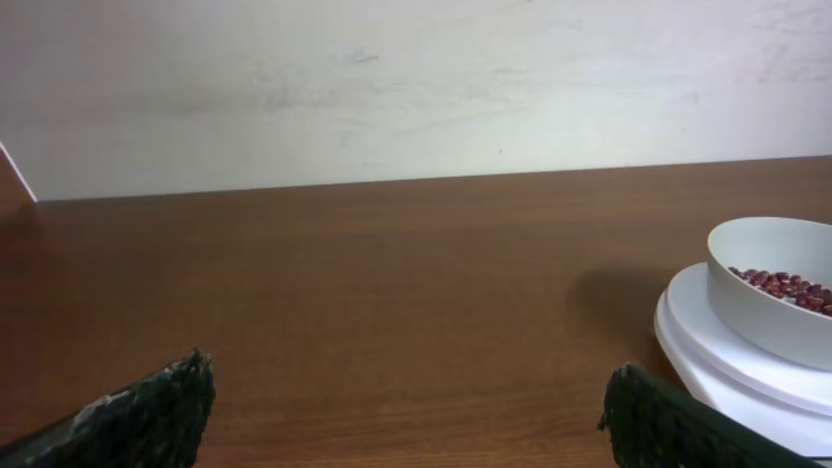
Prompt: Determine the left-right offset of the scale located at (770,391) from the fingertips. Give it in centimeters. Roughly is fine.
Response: 21 centimeters right

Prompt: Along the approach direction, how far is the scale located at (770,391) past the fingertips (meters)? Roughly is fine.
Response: 0.11 meters

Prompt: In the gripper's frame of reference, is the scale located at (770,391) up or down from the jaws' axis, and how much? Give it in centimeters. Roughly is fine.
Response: 12 centimeters down

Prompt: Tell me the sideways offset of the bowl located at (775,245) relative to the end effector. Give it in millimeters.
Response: 269 millimeters right

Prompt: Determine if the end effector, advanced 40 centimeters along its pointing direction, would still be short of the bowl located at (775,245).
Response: No

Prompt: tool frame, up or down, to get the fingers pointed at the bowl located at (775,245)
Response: Down

